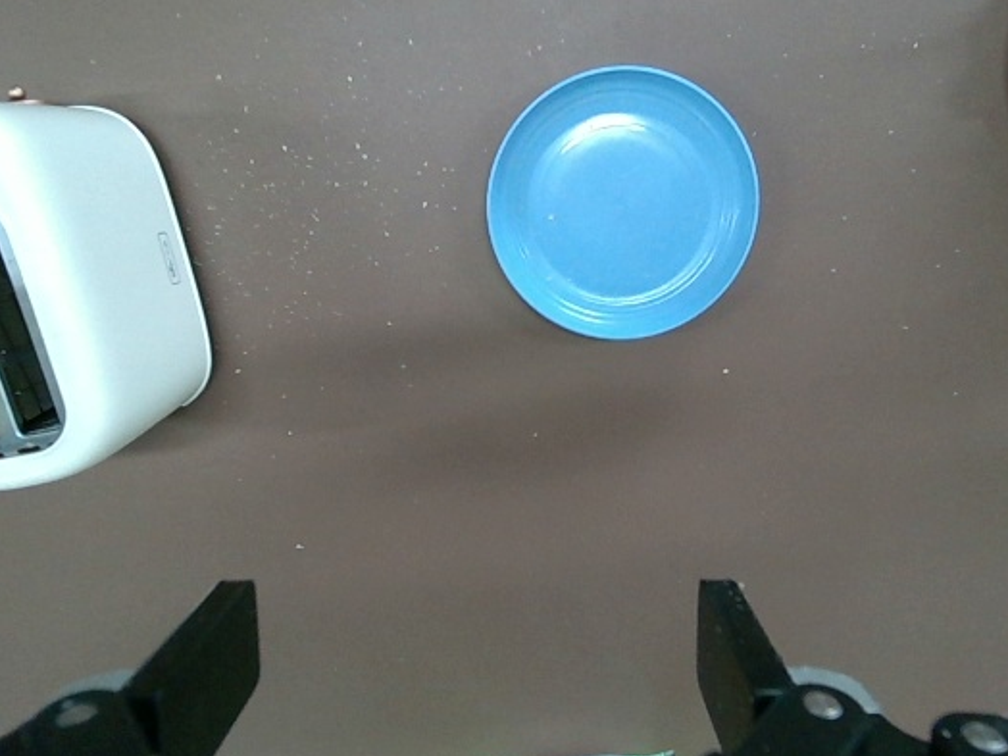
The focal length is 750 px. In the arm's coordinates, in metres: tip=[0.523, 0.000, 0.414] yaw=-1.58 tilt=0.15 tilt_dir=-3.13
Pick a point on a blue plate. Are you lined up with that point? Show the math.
Blue plate: pixel (622, 189)
Going straight down, the gripper lands at: (511, 270)
Error right in the image ~ 0.083 m
Error up in the image ~ 0.056 m
Image right, in the arm's axes = (cos(yaw), sin(yaw)) = (cos(-1.58), sin(-1.58)) = (-0.009, -1.000)
Image up, in the arm's axes = (-sin(yaw), cos(yaw)) = (1.000, -0.009)
Move = error right * image right + error up * image up = 0.083 * (-0.009, -1.000) + 0.056 * (1.000, -0.009) = (0.055, -0.084) m
Goal = tip + move = (0.523, 0.000) + (0.055, -0.084) = (0.578, -0.084) m
Length of the move = sqrt(0.055**2 + (-0.084)**2) = 0.100 m
Lined up (within 0.02 m)? 0.100 >= 0.02, so no
